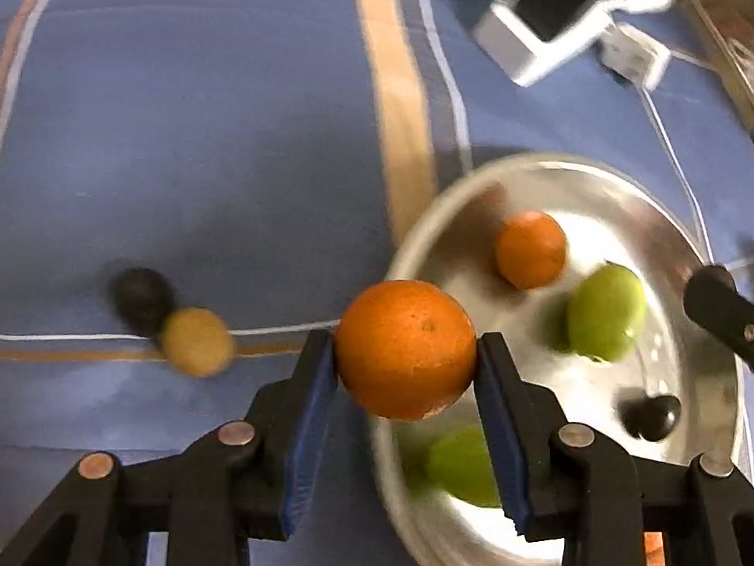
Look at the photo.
Scanning the photo from left to right, which object comes up first: the orange at pixel <406, 349> or the dark round fruit at pixel <142, 297>?
The dark round fruit
Listing the dark round fruit at pixel <142, 297> and the orange at pixel <406, 349> by position from left to right, someone accidentally reversed the order. Which ended up last, the dark round fruit at pixel <142, 297> or the orange at pixel <406, 349>?
The dark round fruit
